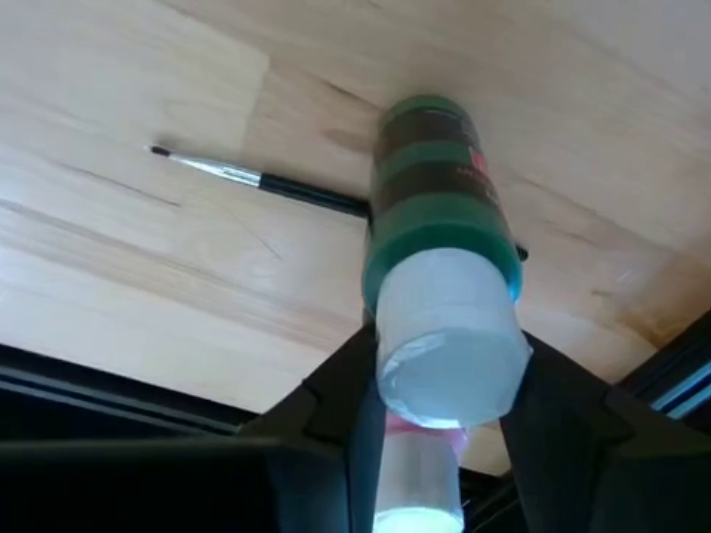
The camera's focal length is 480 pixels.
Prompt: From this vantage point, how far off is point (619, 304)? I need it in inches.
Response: 8.0 in.

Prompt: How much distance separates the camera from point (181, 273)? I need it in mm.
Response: 208 mm.

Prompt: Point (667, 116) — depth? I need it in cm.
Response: 14.8 cm.

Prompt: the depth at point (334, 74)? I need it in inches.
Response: 5.9 in.

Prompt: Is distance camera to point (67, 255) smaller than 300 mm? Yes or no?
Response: Yes.

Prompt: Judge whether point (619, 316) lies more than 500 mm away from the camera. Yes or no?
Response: No.

